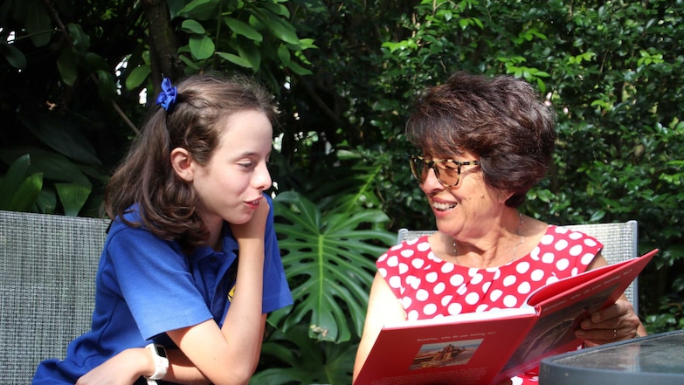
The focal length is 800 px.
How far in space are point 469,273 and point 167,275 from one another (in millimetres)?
813

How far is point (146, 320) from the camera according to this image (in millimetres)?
1705

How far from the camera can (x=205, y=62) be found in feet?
10.2

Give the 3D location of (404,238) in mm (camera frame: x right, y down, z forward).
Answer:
(203, 149, 2567)

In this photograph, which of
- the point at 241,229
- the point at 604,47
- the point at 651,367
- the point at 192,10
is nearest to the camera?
the point at 651,367

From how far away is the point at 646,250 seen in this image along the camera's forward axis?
11.4ft

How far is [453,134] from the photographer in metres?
2.05

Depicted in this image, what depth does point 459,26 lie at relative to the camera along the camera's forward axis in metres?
3.75

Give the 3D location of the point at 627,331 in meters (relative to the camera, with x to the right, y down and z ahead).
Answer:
(0.65, 0.32, 1.81)

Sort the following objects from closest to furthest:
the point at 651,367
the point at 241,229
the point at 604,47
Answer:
the point at 651,367 < the point at 241,229 < the point at 604,47

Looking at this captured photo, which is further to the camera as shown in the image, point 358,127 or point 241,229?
point 358,127

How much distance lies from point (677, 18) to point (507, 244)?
1827 mm

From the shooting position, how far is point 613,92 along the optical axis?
3674 mm

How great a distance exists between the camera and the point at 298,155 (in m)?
4.30

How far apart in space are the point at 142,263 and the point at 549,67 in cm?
243

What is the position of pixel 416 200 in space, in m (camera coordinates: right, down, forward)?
(0.35, 0.04, 3.75)

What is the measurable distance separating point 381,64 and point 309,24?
0.48 meters

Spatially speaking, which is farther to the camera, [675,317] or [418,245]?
[675,317]

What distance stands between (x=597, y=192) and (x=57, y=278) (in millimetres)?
2390

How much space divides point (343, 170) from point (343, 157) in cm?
9

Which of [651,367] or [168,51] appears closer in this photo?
[651,367]

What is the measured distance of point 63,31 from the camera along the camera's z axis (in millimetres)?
3331

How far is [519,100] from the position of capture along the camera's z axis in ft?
6.88
